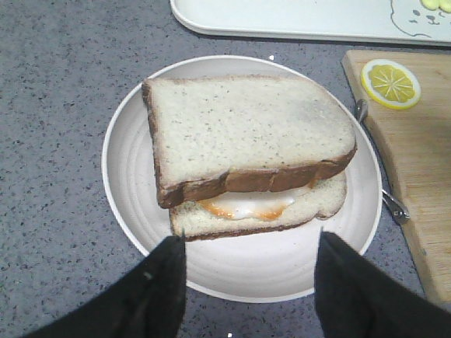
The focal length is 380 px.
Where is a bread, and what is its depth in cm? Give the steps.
Location: (232, 132)
Edges: (152, 144), (349, 116)
Size in the image = √((349 - 152)² + (144 - 116)²) = 199 px
Actual size ≈ 14.0 cm
Distance from the camera = focal length × actual size / size in the image = 380 × 14.0 / 199 = 26.7 cm
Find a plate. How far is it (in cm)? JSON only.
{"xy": [263, 267], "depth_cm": 25.4}
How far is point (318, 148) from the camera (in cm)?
25.2
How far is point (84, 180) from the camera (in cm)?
26.5
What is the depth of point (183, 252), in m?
0.113
